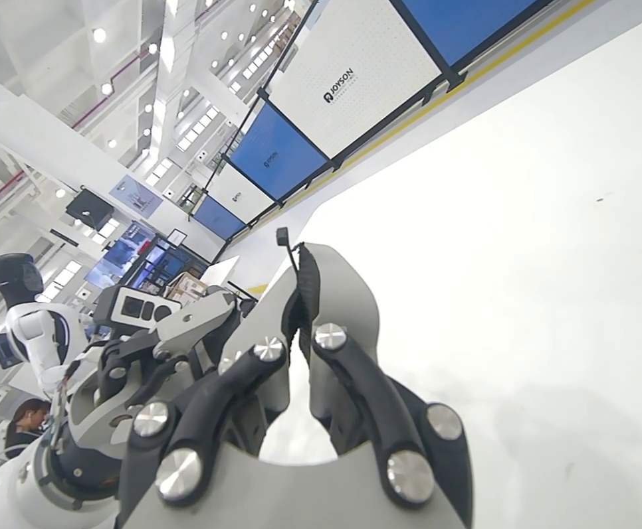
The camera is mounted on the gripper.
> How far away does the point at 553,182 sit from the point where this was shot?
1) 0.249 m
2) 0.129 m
1
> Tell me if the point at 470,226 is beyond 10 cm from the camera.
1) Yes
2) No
1
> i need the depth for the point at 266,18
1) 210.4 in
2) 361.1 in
1
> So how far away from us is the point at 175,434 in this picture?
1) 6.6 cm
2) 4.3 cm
1
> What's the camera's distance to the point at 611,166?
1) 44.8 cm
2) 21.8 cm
2
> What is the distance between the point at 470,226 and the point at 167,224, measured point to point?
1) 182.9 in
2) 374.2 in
1
